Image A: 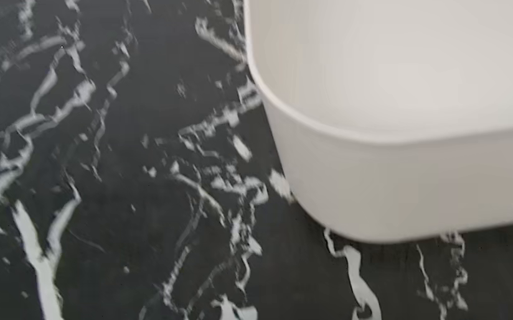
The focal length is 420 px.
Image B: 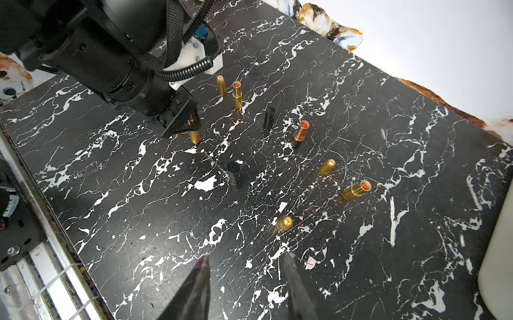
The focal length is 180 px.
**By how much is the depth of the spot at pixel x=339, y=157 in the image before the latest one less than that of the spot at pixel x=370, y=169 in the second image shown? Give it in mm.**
206

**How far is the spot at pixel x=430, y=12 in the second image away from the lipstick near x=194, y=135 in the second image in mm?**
518

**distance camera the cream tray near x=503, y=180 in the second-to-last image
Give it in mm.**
143

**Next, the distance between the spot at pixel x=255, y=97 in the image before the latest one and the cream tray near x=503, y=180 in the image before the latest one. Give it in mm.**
161

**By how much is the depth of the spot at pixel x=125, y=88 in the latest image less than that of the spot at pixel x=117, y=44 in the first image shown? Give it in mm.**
152

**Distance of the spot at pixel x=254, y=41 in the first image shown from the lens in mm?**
167

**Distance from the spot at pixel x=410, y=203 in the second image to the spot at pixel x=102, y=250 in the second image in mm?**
538

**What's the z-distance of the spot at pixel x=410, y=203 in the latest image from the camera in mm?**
325

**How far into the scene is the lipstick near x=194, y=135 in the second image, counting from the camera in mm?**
340

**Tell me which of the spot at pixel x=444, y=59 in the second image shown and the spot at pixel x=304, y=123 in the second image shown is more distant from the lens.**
spot at pixel x=444, y=59 in the second image shown

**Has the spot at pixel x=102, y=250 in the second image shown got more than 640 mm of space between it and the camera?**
no

